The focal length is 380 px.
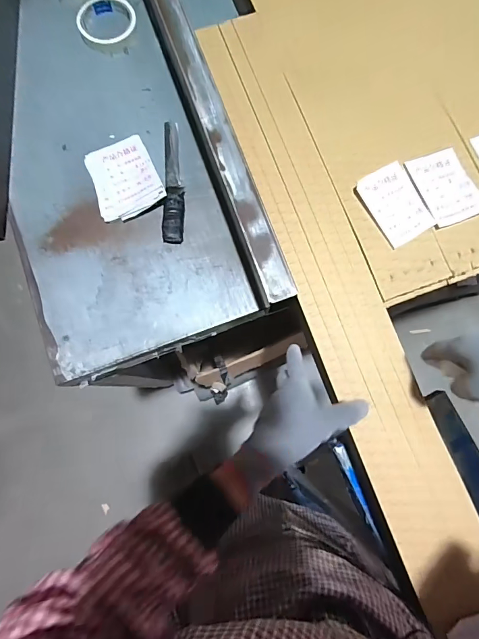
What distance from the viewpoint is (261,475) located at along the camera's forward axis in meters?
0.36

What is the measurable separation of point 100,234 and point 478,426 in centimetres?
142.4

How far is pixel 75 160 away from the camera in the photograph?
580 millimetres

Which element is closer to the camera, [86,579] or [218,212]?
[86,579]

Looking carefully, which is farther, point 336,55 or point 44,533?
point 44,533

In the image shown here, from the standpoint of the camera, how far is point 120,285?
1.791 ft

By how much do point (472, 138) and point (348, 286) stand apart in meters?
0.28

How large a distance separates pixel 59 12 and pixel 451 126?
651 mm

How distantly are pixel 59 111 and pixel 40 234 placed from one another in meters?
0.21

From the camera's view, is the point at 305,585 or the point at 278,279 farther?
the point at 278,279

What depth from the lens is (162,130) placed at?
594mm

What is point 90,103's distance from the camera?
609 mm

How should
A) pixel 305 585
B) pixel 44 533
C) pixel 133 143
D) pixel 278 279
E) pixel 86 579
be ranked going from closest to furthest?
pixel 86 579, pixel 305 585, pixel 278 279, pixel 133 143, pixel 44 533

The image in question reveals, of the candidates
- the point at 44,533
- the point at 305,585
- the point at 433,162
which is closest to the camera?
the point at 305,585

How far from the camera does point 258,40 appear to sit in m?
0.56

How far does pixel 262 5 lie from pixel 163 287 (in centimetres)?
45.2

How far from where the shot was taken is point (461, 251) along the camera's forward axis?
0.50 meters

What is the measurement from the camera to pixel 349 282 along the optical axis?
1.605 feet

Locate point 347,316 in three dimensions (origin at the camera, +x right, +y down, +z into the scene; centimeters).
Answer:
(13.8, -0.4, 48.3)

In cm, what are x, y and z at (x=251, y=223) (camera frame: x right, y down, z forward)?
(1.6, -12.2, 47.8)

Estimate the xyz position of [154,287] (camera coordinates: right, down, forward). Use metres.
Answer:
(-0.122, -0.046, 0.544)

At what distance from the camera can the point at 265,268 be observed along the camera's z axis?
0.47m

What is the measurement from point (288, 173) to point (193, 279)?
0.20 m
